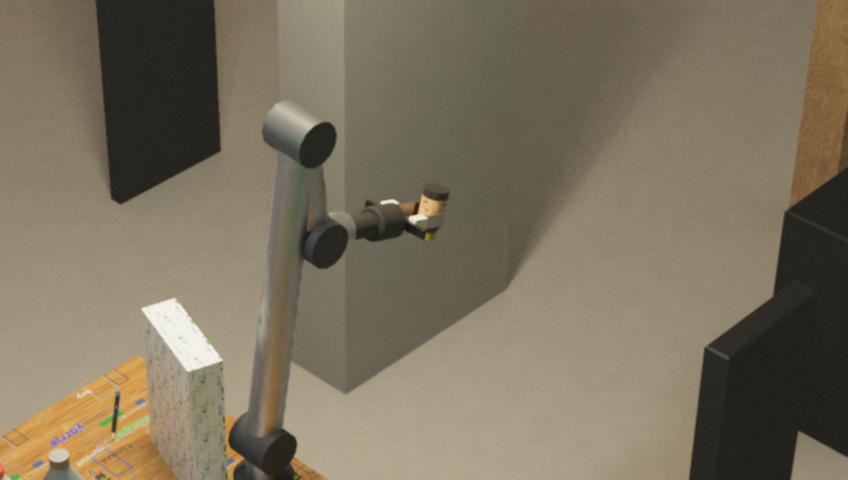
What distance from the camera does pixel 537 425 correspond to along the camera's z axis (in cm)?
484.4

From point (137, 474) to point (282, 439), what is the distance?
11.24 inches

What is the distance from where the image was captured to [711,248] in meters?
5.402

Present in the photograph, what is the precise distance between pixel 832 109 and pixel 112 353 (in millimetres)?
1784

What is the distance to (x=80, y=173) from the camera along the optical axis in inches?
221.30

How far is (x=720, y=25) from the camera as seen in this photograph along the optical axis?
20.663 feet

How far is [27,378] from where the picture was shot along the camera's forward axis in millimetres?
4945

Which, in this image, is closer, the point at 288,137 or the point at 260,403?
the point at 288,137

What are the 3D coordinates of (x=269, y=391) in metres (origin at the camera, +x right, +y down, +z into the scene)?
(-0.248, 0.243, 3.520)

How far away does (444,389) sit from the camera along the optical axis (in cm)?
493.9

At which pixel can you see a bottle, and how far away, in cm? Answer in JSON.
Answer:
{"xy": [433, 204], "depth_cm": 363.6}

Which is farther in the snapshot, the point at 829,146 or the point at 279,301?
the point at 829,146

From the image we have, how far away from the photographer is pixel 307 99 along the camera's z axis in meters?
4.549

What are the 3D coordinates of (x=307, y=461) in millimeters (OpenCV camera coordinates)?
(-251, 478, 4733)

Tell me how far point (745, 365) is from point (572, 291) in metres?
1.250

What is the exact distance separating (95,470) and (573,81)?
2.664 metres

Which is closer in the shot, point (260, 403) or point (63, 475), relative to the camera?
point (63, 475)

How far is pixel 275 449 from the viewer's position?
3564 millimetres
